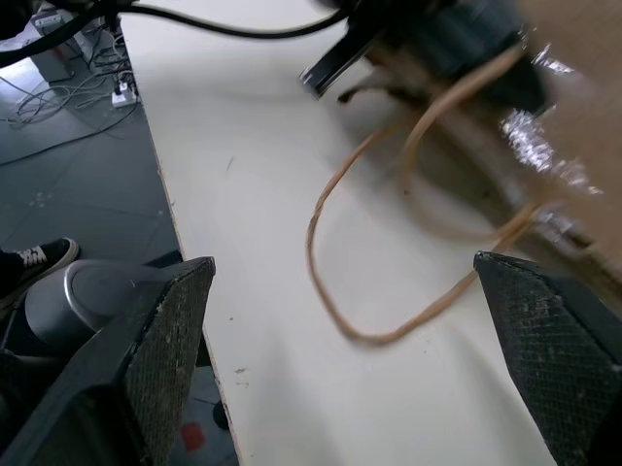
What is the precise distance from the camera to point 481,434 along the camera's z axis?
13.5 centimetres

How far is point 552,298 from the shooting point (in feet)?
0.236

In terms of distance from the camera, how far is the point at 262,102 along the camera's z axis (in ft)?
0.828

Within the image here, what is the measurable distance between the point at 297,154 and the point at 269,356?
0.380 feet

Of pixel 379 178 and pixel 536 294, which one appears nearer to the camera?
pixel 536 294

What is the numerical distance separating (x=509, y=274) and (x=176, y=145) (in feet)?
0.691

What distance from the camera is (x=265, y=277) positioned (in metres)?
0.179

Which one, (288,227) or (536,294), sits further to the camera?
(288,227)

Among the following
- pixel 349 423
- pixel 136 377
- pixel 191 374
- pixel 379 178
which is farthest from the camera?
pixel 379 178

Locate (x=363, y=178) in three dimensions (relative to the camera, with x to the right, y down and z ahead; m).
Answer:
(0.031, -0.029, 0.204)

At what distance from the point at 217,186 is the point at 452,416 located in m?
0.160

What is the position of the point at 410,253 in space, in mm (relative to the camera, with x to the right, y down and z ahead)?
(48, 10, 177)

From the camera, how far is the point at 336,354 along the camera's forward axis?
15.6 centimetres

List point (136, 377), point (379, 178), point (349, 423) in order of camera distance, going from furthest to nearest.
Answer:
point (379, 178) → point (349, 423) → point (136, 377)

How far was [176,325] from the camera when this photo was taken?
7.8 centimetres

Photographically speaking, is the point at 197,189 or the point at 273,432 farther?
the point at 197,189

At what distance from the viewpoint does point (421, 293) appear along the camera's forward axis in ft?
0.544

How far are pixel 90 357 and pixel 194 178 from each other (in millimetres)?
172

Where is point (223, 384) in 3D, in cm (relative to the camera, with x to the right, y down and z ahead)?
(-3.4, 6.2, 15.5)

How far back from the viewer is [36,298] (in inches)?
12.73

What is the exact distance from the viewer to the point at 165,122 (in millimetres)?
254

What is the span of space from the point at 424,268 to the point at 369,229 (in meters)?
0.032

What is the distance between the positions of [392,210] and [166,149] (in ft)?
0.475
